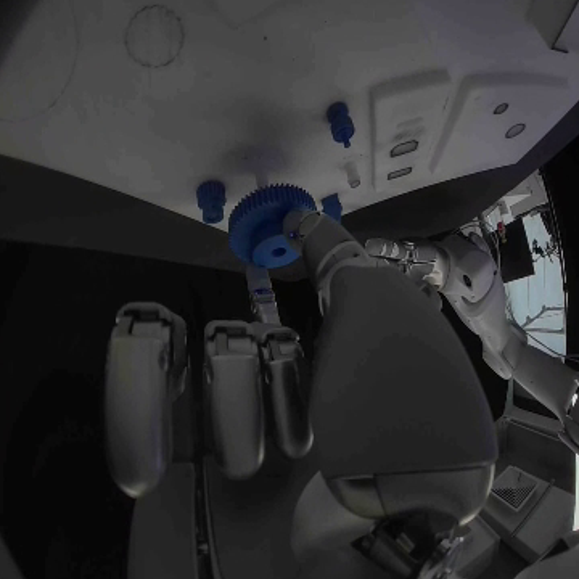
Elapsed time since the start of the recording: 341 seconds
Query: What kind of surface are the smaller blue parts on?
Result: A pale, smooth surface
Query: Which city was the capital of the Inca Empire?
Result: Cusco
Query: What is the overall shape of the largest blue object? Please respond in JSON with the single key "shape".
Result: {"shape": "round"}
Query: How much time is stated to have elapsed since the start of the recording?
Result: 341 seconds
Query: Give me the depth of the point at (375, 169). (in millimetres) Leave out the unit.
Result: 171
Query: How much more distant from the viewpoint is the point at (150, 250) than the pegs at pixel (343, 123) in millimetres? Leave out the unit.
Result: 108
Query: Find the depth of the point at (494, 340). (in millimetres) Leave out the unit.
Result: 333
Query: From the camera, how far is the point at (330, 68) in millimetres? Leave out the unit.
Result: 87
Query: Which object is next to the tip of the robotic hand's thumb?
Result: The large blue gear
